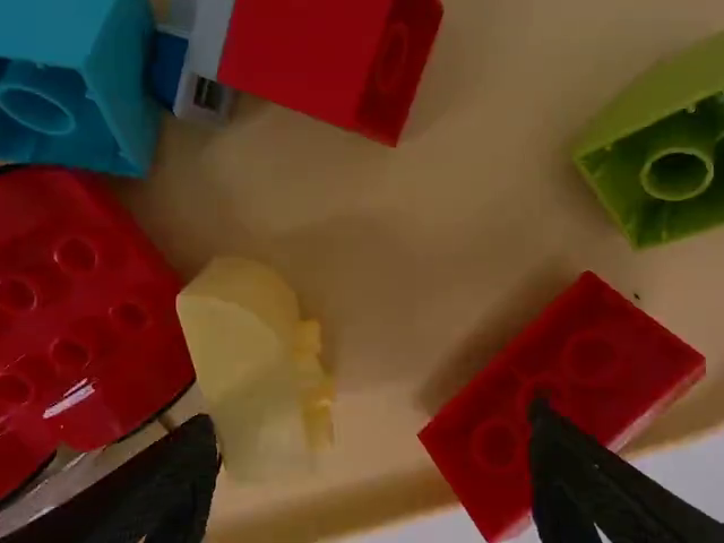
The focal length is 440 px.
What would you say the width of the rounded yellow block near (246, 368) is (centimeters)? 3.0 centimeters.
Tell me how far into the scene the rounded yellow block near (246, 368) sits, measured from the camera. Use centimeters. 9.3 centimeters.
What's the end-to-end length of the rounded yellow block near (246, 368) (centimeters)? 5.3 centimeters.
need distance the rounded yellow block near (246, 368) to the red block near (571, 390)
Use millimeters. 76 millimeters.
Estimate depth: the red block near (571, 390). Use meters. 0.106 meters.
